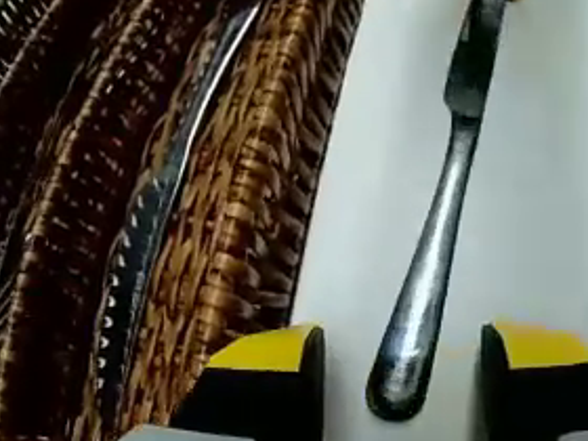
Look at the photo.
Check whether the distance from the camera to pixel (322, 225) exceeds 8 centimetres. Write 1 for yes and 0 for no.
1
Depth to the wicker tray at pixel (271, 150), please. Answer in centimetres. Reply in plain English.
The z-distance from the camera to the wicker tray at pixel (271, 150) is 13 centimetres.
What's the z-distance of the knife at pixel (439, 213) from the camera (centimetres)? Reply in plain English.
The photo places the knife at pixel (439, 213) at a depth of 15 centimetres.
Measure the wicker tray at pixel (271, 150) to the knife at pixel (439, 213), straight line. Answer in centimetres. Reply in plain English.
The segment joining the wicker tray at pixel (271, 150) and the knife at pixel (439, 213) has a length of 7 centimetres.
